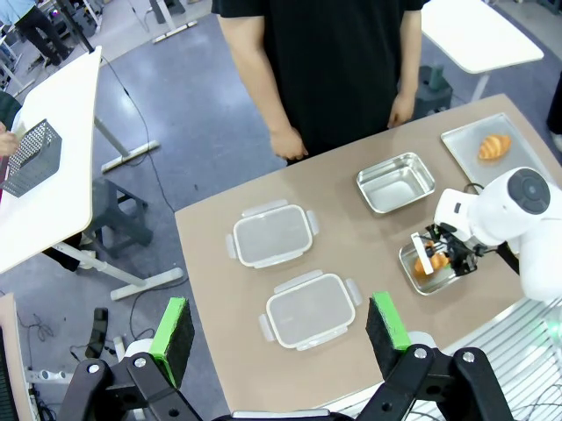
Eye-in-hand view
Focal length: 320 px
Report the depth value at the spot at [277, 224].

0.806 meters

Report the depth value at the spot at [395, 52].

0.744 meters

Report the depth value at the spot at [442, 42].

1.039 meters

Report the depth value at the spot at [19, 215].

0.986 meters

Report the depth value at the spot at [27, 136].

1.044 meters

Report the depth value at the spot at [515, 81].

2.010 meters

